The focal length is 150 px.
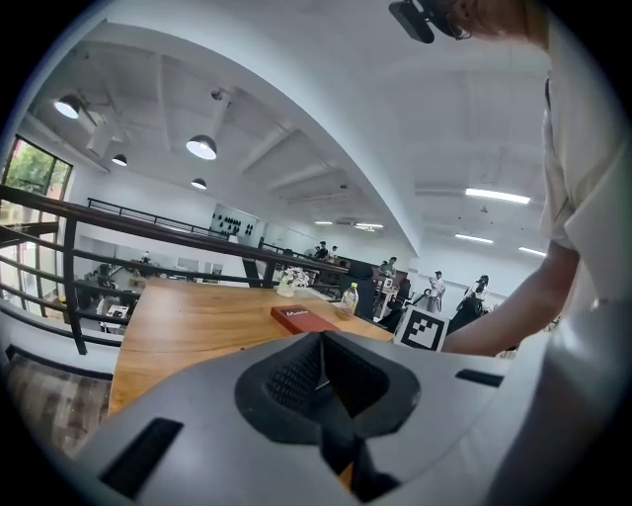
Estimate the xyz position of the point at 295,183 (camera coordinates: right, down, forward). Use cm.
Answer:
(-84.2, -266.1, 523.5)

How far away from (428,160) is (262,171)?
5.274 metres

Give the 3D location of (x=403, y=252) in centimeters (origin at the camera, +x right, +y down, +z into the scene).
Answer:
(333.5, -6.6, 537.2)

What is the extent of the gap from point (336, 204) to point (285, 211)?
2.696 m

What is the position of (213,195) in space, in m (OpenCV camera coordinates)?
(-4.213, -2.385, 5.059)

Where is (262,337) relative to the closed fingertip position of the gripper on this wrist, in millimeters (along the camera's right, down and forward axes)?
(-187, 213, 312)

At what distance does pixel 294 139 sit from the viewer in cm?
310.4

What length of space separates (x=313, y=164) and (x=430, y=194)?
130.26 inches

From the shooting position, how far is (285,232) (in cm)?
698.4

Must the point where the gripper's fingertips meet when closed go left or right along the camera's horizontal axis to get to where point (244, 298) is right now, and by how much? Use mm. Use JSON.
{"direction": "left", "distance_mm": 360}

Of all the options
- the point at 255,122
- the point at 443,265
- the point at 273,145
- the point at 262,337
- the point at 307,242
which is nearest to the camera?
the point at 262,337

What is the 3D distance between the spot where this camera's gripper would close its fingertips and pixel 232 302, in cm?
61.7

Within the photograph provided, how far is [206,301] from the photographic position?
498mm

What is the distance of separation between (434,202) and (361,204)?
2.552m

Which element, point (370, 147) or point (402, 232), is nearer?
point (370, 147)

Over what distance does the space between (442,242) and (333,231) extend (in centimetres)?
468.1

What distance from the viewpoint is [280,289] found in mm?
873

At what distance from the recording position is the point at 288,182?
5376 mm

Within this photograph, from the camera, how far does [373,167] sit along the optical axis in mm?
1774

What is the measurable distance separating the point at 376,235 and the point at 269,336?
6.256 m

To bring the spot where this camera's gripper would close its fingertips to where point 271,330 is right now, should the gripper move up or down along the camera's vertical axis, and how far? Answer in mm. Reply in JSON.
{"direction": "down", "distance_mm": 217}

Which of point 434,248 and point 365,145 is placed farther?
point 434,248

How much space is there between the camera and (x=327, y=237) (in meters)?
7.222

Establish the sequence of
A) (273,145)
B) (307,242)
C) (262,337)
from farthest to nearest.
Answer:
(307,242) > (273,145) > (262,337)

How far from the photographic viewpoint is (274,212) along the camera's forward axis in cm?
698.6

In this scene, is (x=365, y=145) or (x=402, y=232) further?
(x=402, y=232)

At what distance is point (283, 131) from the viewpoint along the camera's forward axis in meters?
2.907
